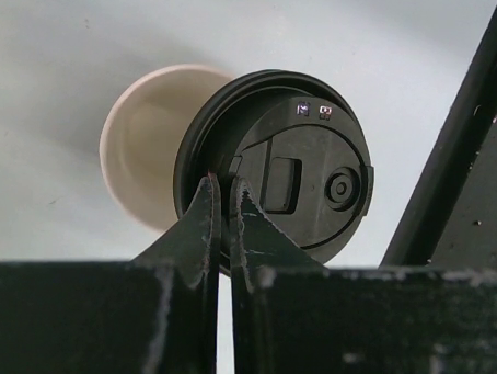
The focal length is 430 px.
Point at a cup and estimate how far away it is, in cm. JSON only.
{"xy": [146, 125], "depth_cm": 29.4}
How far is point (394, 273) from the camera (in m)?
0.03
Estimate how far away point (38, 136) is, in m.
0.28
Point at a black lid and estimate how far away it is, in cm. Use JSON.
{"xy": [277, 128], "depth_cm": 16.1}
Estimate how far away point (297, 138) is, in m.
0.17
